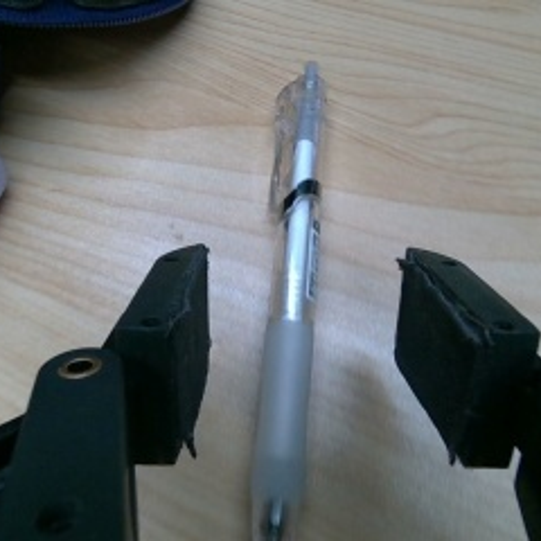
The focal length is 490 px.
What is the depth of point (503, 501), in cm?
10.6
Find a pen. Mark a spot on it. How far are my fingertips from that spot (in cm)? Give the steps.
Where the fingertips would meet: pixel (303, 298), depth ≈ 11.2 cm
Pen: pixel (278, 485), depth ≈ 10.1 cm
Ahead = object depth - fingertip depth = 10.1 - 11.2 = -1.1 cm
Right of the fingertips ≈ -0.6 cm
Down from the fingertips ≈ 3.8 cm
Straight-line distance = √(ahead² + right² + down²) = √((-1.1)² + (-0.6)² + 3.8²) = 4.0 cm
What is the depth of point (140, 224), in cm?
14.1
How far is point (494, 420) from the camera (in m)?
0.072
